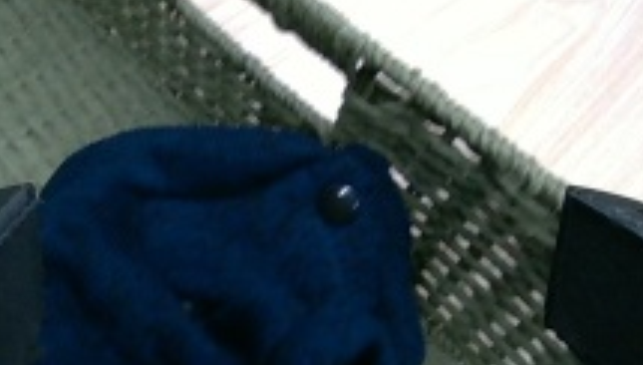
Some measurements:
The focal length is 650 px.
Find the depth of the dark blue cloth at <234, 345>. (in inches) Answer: 6.7
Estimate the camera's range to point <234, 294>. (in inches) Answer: 7.3
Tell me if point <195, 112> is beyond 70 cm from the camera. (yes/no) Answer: no
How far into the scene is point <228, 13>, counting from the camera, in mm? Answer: 345
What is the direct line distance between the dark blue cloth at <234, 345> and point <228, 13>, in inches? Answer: 8.7
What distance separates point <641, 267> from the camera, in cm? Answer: 8.5
